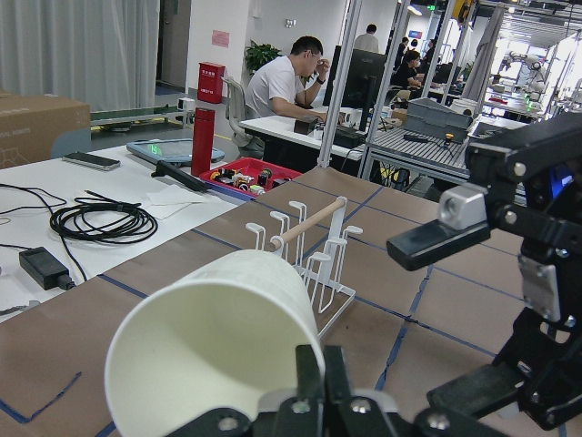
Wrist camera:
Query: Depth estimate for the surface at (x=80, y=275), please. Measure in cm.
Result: 81.8
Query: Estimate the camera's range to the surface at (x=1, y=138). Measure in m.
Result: 2.513
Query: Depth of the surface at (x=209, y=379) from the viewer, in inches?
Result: 8.1
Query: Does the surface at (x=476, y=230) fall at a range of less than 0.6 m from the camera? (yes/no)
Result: yes
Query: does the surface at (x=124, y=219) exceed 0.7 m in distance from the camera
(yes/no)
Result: yes
